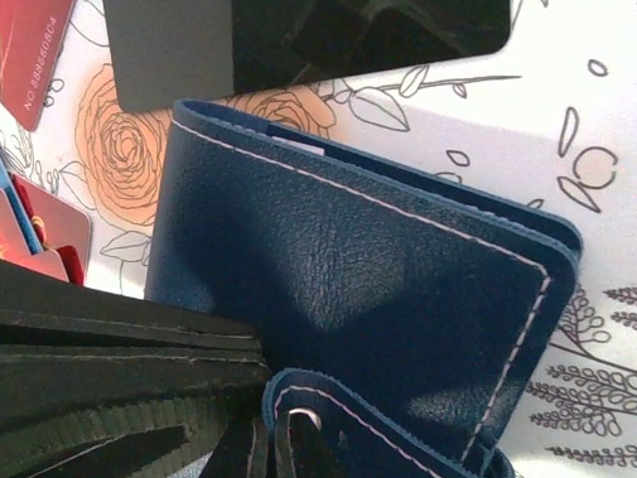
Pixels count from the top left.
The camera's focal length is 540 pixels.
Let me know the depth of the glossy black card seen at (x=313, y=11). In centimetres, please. Approx. 9.7 cm
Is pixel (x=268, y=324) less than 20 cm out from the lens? Yes
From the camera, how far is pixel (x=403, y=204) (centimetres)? Approx. 8.3 cm
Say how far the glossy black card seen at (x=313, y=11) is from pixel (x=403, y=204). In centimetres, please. Approx. 4.0 cm
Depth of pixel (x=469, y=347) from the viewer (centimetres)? Approx. 8.2 cm
